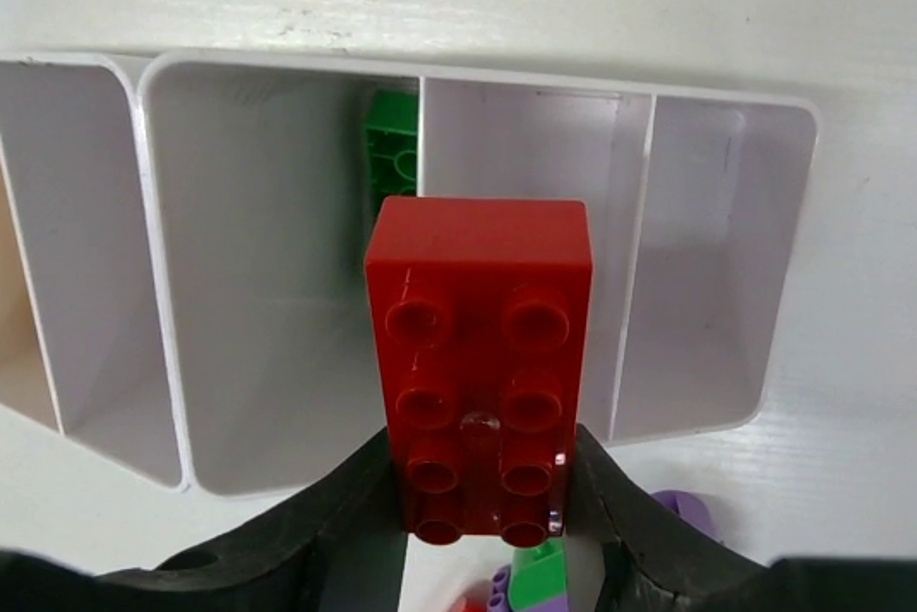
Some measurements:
(1) Looking from the bottom of the picture upward, is the red lego brick located at (480, 366) seen earlier than the green brick located at (391, 148)?
Solution: yes
(2) If the red lego brick located at (480, 366) and the green brick located at (391, 148) were towed in a line straight toward the camera, would the red lego brick located at (480, 366) be in front?
Solution: yes
(3) To centre the white organizer tray located at (275, 468), which direction would be counterproductive to pan, left or right?
Solution: right
